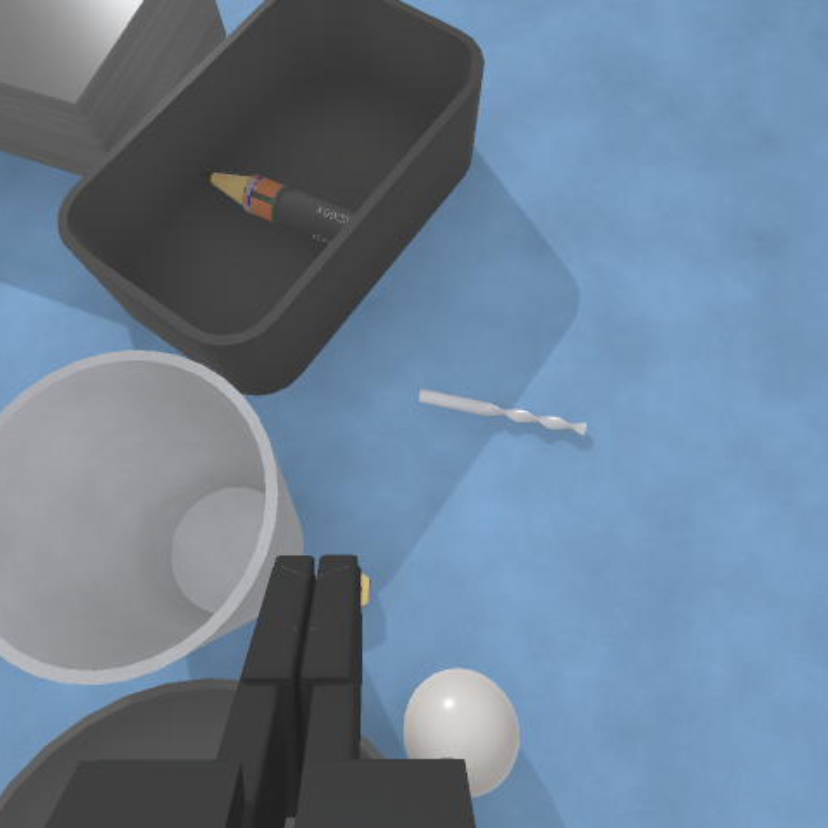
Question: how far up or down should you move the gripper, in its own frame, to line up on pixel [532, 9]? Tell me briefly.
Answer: 17.7 cm up in the tool frame.

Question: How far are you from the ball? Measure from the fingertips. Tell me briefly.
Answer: The ball is 11.6 cm away.

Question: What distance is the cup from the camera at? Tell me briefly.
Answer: Its depth is about 21.5 cm.

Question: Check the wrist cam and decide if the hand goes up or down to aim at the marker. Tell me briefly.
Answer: Needs to go up.

